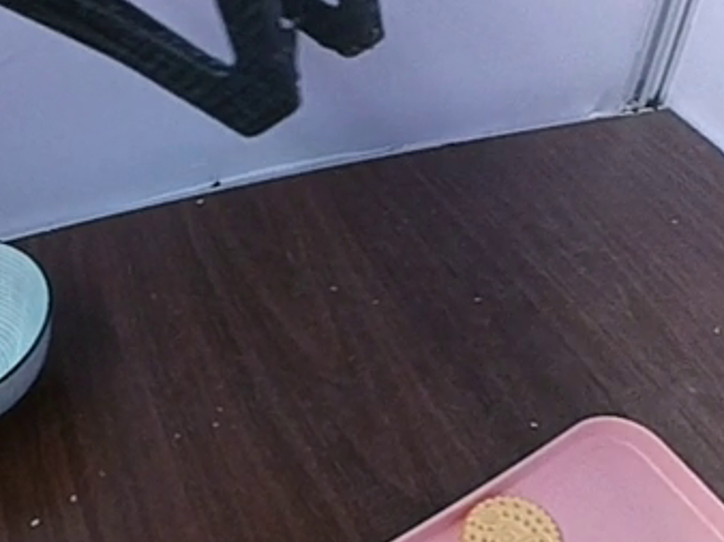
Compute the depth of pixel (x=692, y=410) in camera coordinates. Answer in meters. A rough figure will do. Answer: 0.38 m.
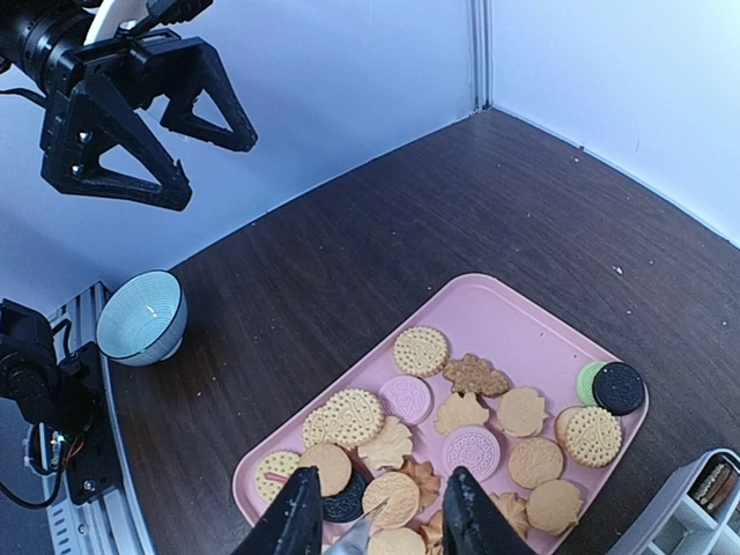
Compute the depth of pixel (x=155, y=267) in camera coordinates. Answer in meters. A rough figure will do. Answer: 0.52 m.
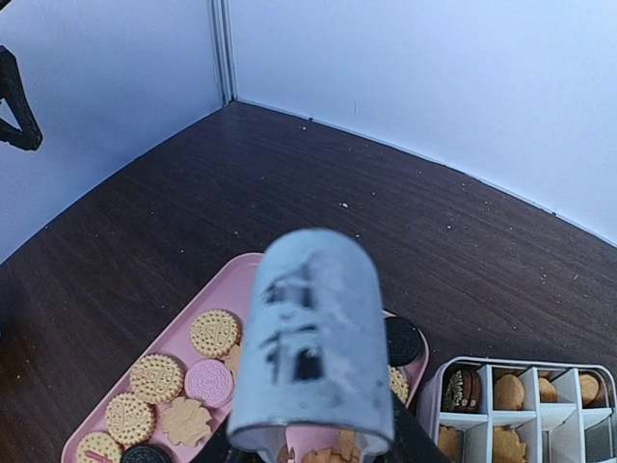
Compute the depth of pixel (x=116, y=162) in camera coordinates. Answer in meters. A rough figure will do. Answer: 0.52 m.
